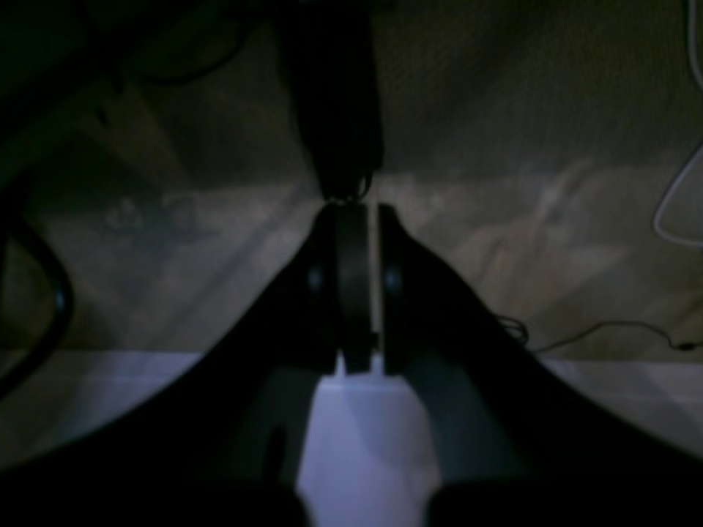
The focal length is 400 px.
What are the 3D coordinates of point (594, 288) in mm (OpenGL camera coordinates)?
(529, -55, -847)

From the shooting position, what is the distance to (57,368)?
1.394 m

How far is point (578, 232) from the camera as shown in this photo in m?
0.738

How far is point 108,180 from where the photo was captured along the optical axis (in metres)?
0.808

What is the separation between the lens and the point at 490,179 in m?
0.675

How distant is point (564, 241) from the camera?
758mm

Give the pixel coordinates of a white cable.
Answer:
(682, 174)

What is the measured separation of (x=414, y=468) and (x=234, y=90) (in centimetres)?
95.9

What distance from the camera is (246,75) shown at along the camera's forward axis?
609 mm

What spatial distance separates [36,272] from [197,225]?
1.698 feet

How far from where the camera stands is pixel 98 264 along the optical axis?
102.1 centimetres

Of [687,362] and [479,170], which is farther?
[687,362]

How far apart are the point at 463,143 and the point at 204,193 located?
49.6cm

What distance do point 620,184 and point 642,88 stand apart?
0.550ft

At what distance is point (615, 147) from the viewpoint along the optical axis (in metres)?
0.603

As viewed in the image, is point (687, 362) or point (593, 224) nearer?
point (593, 224)

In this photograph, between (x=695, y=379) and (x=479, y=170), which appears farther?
(x=695, y=379)

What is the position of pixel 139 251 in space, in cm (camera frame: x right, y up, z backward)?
(-49.4, 2.8, -96.0)
